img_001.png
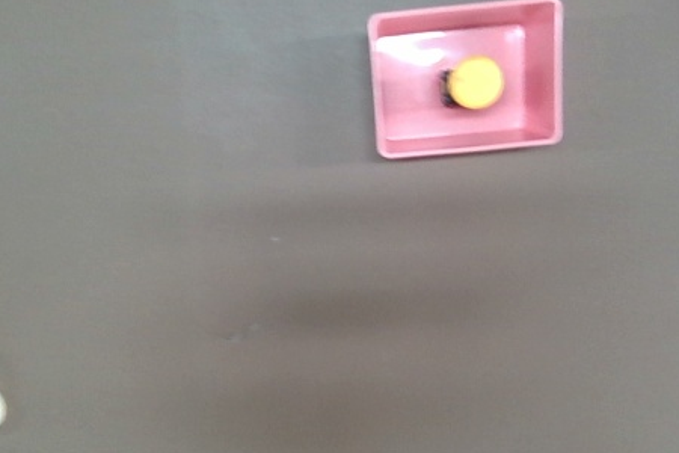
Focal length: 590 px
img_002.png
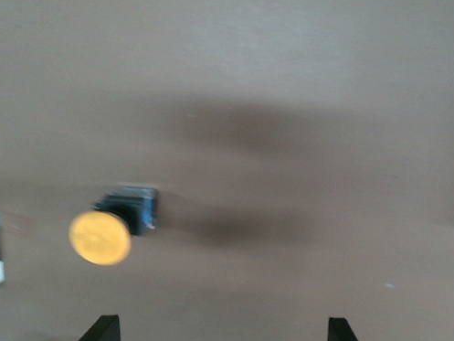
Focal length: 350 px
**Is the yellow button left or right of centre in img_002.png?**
Left.

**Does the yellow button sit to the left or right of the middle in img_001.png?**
Right.

